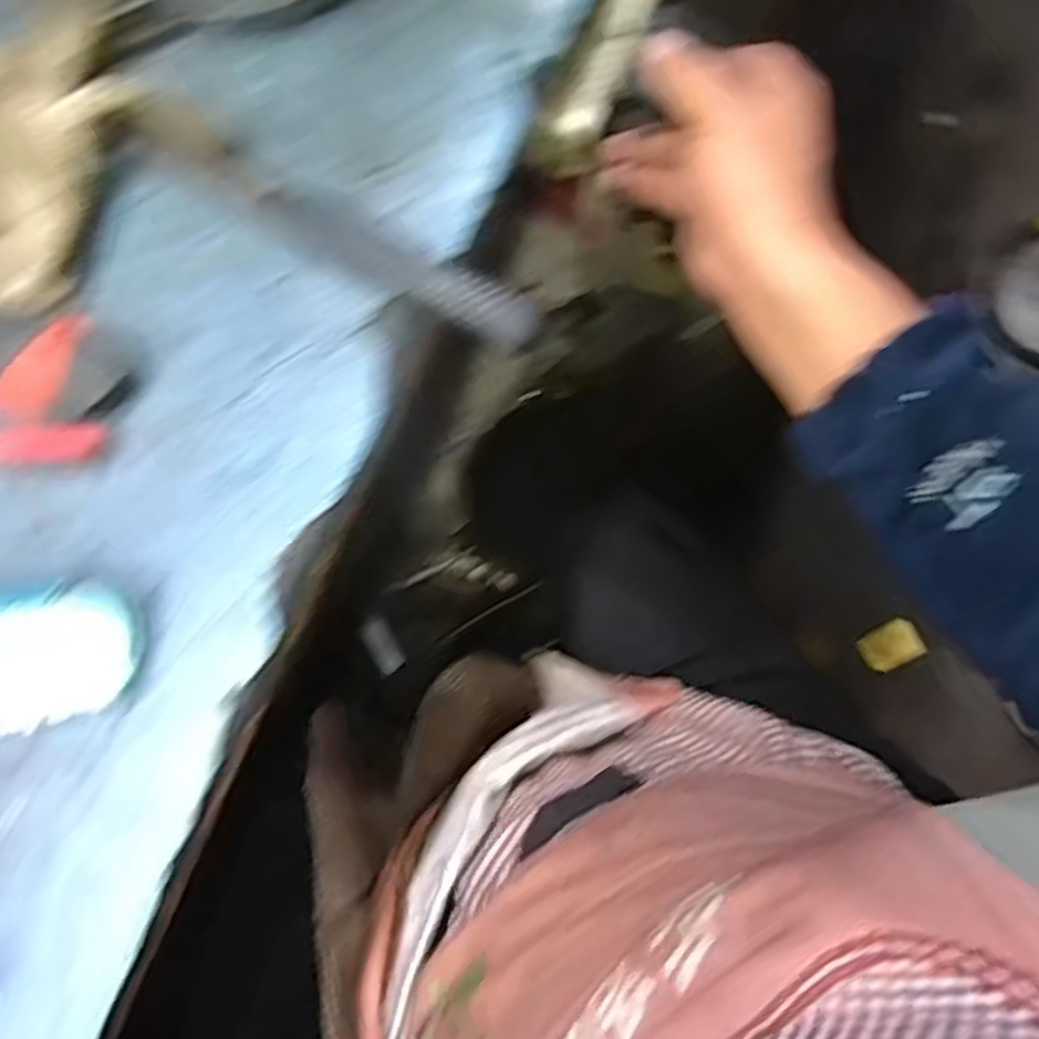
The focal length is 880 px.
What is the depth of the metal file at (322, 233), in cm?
36.7
